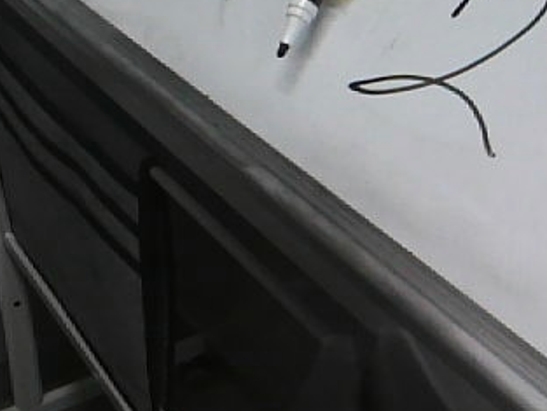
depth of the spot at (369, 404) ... 9.2 cm
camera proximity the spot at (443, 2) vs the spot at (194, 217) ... the spot at (443, 2)
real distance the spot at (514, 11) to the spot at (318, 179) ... 11.7 cm
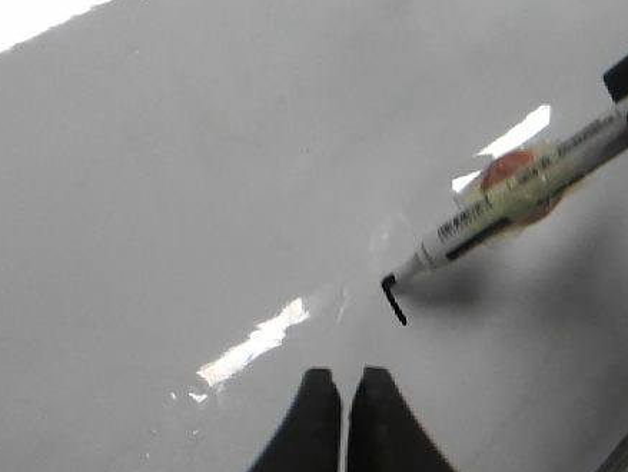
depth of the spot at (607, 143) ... 23.0 cm
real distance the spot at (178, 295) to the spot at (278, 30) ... 11.5 cm
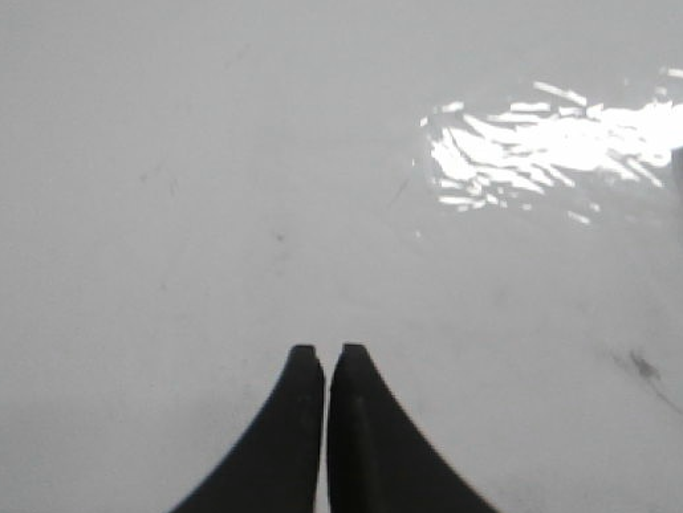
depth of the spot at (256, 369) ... 24.9 cm
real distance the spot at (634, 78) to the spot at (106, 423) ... 25.3 cm
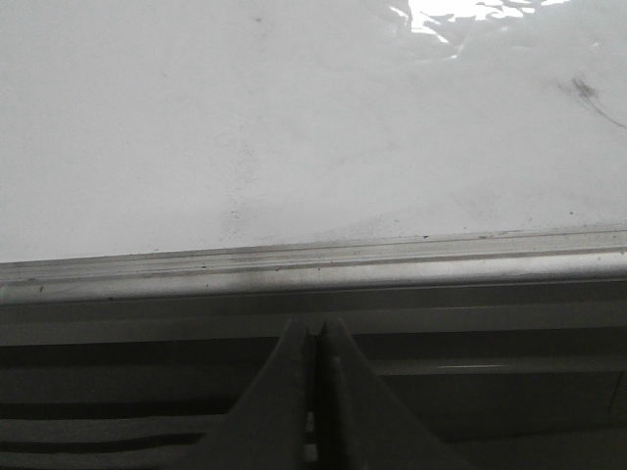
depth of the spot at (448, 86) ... 20.5 cm
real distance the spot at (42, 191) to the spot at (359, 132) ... 15.3 cm
